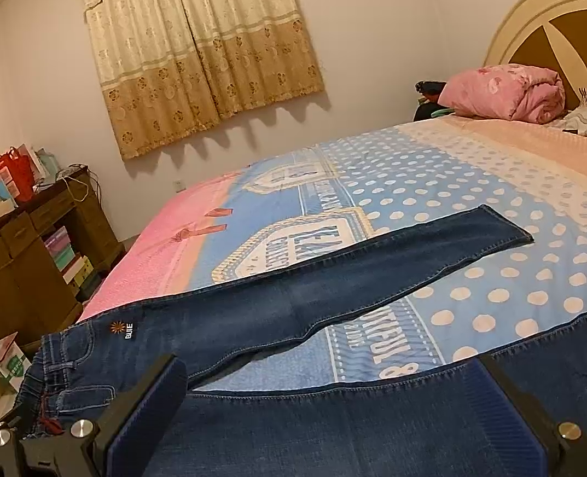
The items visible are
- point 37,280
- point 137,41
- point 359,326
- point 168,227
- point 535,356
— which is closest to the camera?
point 535,356

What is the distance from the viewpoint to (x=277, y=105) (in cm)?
221.8

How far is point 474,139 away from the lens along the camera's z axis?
3.511ft

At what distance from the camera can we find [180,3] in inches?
70.81

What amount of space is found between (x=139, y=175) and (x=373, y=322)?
236.0 cm

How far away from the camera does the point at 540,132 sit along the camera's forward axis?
930 millimetres

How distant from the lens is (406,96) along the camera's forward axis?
2.201 m

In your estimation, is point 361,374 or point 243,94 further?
point 243,94

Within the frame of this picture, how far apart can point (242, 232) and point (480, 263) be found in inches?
22.05

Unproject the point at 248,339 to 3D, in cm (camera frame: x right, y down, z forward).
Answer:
(-6.6, 14.4, 46.7)

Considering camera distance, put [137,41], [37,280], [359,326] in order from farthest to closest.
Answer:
[137,41]
[37,280]
[359,326]

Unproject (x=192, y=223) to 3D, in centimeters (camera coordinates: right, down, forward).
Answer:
(-30.7, -4.8, 98.7)

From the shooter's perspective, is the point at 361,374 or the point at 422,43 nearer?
the point at 361,374

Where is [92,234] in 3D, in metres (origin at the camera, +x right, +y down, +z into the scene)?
(-1.456, -0.046, 2.110)

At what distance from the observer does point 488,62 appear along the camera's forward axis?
4.993 ft

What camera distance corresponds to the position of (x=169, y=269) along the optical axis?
73.6 centimetres

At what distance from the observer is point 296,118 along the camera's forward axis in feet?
7.442

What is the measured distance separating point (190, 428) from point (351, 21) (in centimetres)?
243.7

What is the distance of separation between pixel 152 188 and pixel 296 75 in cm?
132.3

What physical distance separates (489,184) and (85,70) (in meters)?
2.645

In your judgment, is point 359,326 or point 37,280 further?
point 37,280

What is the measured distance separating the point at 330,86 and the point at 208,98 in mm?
840

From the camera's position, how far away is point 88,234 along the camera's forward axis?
207.8 centimetres
